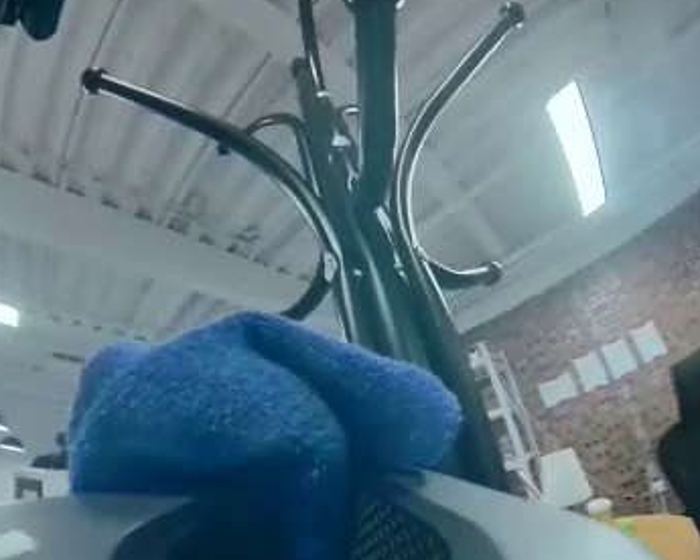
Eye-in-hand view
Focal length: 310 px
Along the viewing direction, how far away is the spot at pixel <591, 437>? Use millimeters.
I'd estimate 2074 mm.
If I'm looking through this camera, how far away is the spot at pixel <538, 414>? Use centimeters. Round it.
It's about 245 cm away.
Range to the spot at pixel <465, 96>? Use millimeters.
About 1731 mm from the camera.
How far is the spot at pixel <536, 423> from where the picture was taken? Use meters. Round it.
It's roughly 2.43 m from the lens.
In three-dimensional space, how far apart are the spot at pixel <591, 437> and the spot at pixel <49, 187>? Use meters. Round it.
Roughly 4.49 m in a straight line.
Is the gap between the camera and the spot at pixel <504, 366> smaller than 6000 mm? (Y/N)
Y
